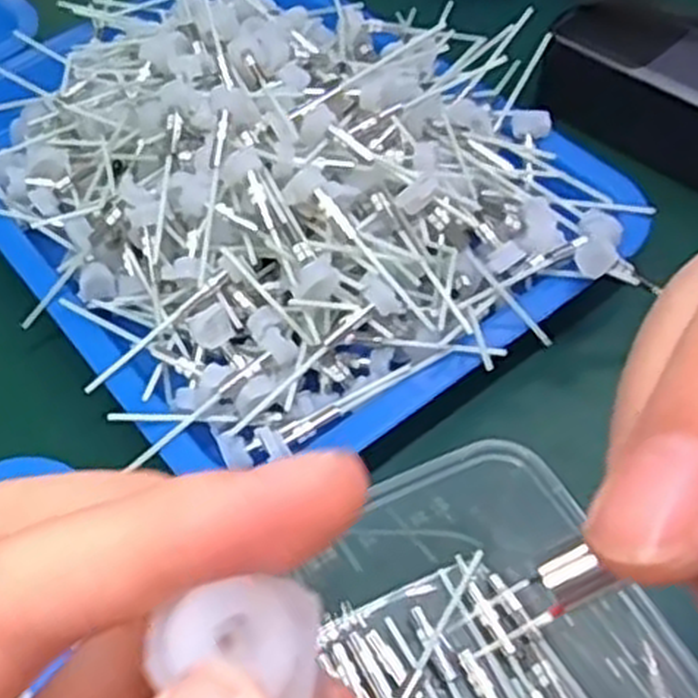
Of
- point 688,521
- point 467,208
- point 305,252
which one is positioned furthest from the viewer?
point 467,208

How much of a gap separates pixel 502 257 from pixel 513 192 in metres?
0.05

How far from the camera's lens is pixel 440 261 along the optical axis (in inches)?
16.44

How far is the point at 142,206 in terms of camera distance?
386 millimetres

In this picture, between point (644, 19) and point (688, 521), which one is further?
point (644, 19)

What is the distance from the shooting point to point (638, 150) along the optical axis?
0.51m

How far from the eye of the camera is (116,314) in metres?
0.41

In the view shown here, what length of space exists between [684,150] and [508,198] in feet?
0.37

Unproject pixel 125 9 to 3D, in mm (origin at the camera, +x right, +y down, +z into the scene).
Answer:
(-140, -212, 541)

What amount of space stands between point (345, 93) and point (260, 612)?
1.128 ft

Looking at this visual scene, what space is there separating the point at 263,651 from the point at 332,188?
0.31 metres

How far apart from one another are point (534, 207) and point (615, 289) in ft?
0.18

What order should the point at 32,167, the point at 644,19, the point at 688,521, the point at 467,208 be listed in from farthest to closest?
1. the point at 644,19
2. the point at 32,167
3. the point at 467,208
4. the point at 688,521

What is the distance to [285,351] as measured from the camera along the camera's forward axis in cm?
38.0

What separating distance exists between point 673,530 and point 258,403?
0.31 m

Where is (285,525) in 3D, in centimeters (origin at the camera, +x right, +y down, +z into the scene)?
(-0.7, 1.8, 9.2)

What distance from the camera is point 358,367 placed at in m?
0.40

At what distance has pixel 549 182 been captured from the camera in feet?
1.50

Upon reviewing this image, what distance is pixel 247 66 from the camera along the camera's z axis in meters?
0.43

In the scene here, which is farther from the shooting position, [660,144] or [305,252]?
[660,144]

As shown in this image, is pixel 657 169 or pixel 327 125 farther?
pixel 657 169

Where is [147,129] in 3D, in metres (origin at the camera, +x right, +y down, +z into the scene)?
(-0.096, -0.105, 0.416)

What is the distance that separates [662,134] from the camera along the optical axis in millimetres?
494
